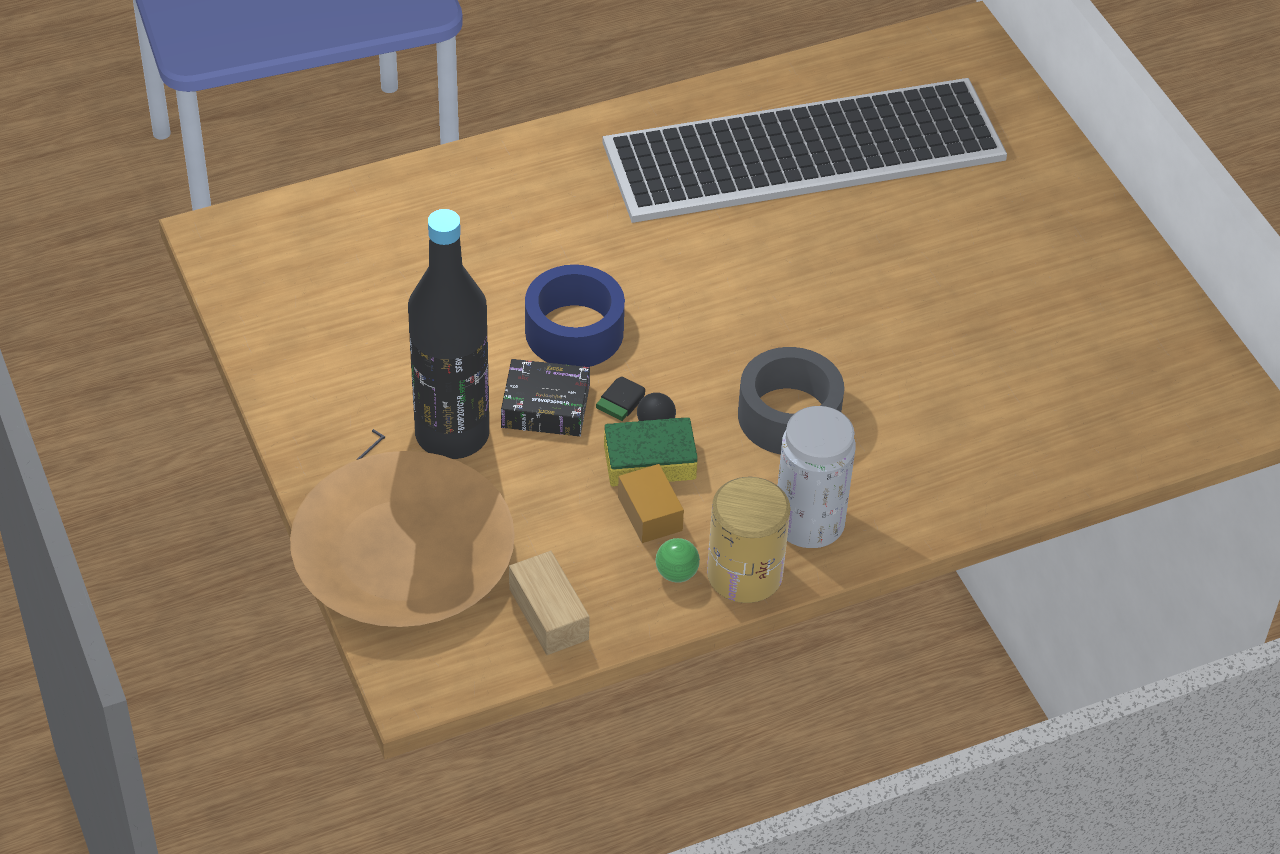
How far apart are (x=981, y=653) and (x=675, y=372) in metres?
1.066

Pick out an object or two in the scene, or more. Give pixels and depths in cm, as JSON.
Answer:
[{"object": "can", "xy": [748, 539], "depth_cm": 248.3}, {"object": "jar", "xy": [817, 474], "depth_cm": 251.5}]

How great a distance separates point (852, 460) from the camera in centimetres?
253.2

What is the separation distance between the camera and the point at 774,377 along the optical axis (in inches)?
107.35

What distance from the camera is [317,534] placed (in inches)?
101.80

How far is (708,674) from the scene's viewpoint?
3620 millimetres

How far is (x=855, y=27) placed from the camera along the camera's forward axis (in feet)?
14.770

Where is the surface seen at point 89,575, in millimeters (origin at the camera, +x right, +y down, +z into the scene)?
(-768, 207, 3700)

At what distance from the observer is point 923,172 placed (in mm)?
2953

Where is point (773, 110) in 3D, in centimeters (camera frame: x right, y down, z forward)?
(15.1, -35.8, 299.9)

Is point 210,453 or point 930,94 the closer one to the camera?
point 930,94

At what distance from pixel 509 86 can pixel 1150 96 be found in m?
1.726

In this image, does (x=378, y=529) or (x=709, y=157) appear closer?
(x=378, y=529)

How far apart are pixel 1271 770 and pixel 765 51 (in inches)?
91.32

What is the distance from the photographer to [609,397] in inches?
106.77

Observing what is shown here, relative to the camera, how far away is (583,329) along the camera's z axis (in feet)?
8.941

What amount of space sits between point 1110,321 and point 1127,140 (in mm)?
228
